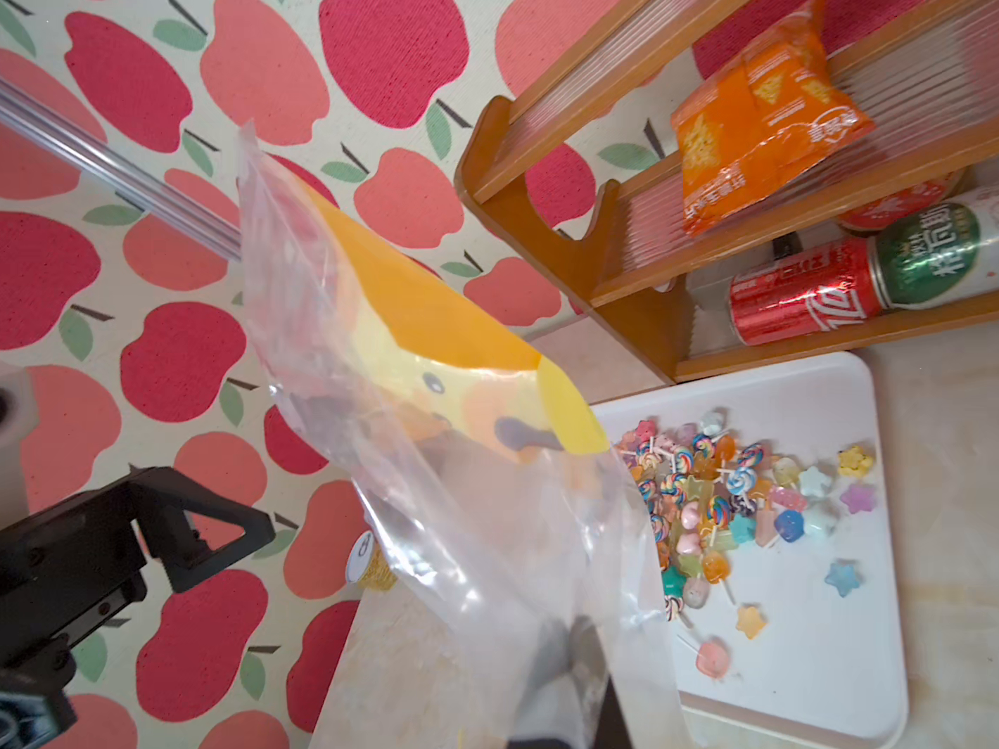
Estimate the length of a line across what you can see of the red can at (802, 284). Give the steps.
Physical size ≈ 6.2 cm
Endpoints: (794, 255), (815, 332)
Apparent size = √((815 − 794)² + (332 − 255)²) = 80 px
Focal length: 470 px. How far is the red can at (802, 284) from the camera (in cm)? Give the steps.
Distance = focal length × physical size ÷ apparent size = 470 × 6.2 ÷ 80 = 36.4 cm
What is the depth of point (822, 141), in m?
0.304
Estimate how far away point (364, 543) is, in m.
0.761
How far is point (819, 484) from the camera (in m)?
0.361
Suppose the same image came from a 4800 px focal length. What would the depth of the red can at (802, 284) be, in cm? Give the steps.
Distance = focal length × physical size ÷ apparent size = 4800 × 6.2 ÷ 80 = 372.0 cm
